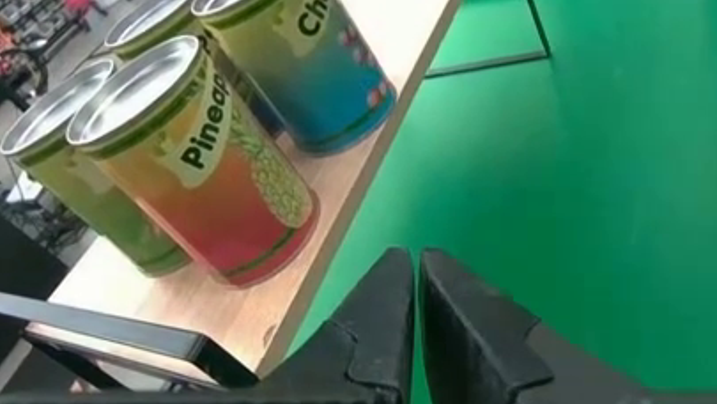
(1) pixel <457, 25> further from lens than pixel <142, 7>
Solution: yes
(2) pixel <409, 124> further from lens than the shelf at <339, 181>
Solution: yes
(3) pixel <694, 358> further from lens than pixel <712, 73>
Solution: no
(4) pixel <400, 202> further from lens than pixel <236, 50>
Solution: yes
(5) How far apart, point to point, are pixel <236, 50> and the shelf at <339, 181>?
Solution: 0.082m
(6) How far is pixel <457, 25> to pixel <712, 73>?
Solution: 0.297m
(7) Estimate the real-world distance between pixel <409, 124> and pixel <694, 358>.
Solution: 0.335m
